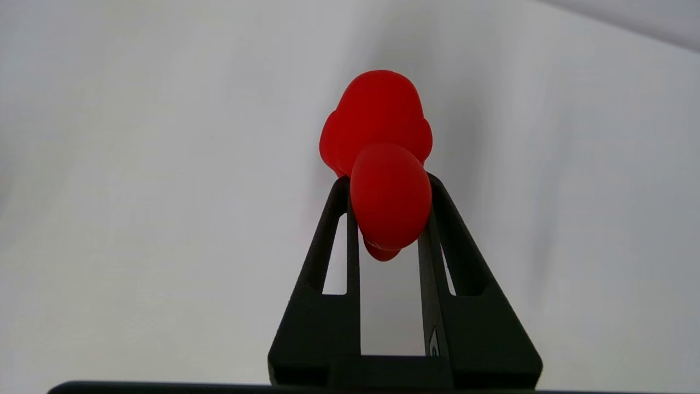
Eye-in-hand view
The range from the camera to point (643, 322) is 0.256 meters.
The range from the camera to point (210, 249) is 0.232 meters.
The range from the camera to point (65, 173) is 0.234 meters.
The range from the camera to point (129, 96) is 0.251 meters.
